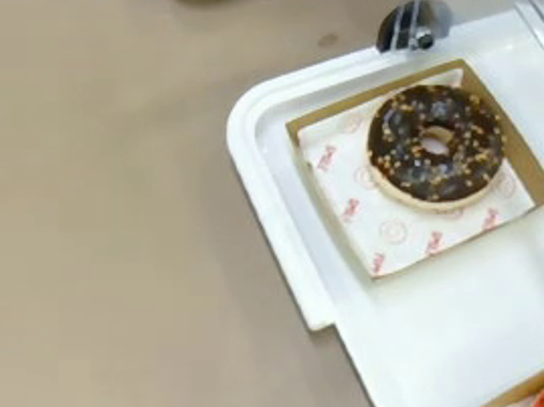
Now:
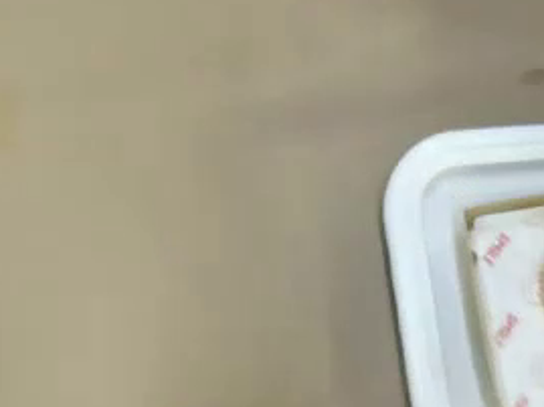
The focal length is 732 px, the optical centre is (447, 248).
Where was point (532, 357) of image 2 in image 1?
[379, 224]
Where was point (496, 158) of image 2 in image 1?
[304, 90]
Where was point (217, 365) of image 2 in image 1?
[134, 298]
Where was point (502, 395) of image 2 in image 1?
[361, 256]
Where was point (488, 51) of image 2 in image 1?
[287, 33]
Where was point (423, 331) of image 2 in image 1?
[279, 217]
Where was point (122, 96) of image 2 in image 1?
[29, 139]
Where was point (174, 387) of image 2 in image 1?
[105, 324]
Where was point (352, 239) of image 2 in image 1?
[216, 182]
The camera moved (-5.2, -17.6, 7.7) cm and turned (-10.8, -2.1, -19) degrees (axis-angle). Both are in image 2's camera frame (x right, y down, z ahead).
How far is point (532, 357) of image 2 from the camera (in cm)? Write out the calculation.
In image 1: (379, 224)
Lens distortion: small
With the camera's turn undone = (379, 224) rotated by (10.8, 2.1, 19) degrees = (439, 69)
Shift in y = 69 − 357 = -288 px
Pixels from centre = 69 − 248 = -179 px
Depth = (focal length × move down − pixels from centre × move ahead) ÷ shift = (732 × (-17.6) − (-179) × 7.7) ÷ (-288) = (-12883.2 − (-1378.3)) ÷ (-288) = -11504.9 ÷ (-288) = 39.9 cm
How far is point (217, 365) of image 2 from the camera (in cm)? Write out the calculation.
In image 1: (134, 298)
Lens distortion: too large to triangulate
Depth ≈ 36.5 cm
